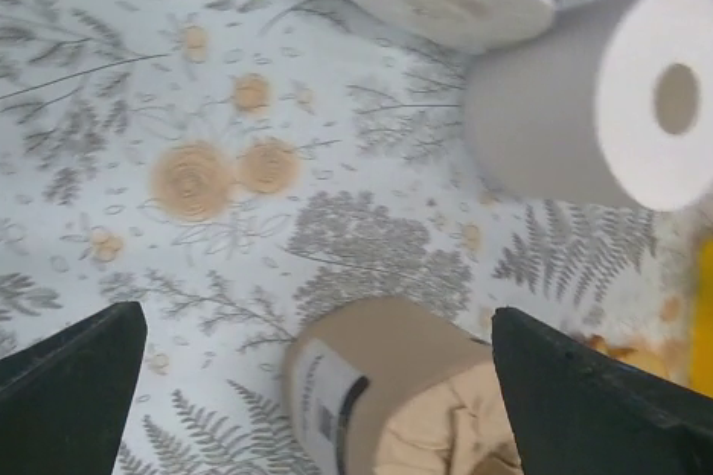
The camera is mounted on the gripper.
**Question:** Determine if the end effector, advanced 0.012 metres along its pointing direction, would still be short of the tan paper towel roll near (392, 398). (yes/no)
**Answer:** Yes.

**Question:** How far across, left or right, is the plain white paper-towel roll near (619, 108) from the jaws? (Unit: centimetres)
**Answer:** 14.0 centimetres to the right.

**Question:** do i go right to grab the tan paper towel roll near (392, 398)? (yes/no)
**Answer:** Yes.

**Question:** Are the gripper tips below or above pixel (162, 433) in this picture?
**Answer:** Above.

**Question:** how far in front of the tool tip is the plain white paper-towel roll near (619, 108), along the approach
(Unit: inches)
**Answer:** 5.8 inches forward.

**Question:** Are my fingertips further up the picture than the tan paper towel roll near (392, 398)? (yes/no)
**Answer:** Yes.

